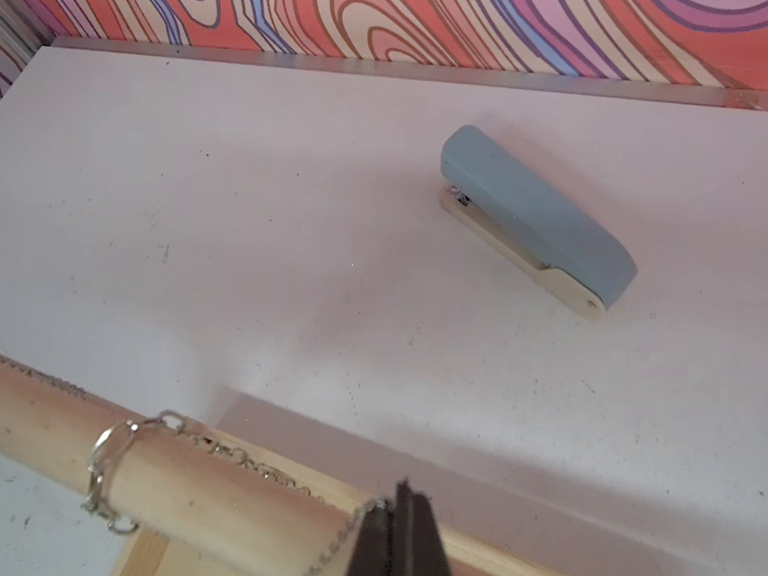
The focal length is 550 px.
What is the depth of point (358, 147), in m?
0.492
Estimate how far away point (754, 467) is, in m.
0.318
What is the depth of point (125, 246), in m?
0.485
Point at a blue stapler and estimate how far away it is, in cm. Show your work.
Location: (496, 193)
Edge pixels: (442, 152), (620, 294)
Apparent span = sqrt((620 - 442)^2 + (294 - 152)^2) = 228 px
Actual span ≈ 14.8 cm
Distance from the camera = focal length * actual span / apparent span = 550 * 14.8 / 228 = 35.7 cm
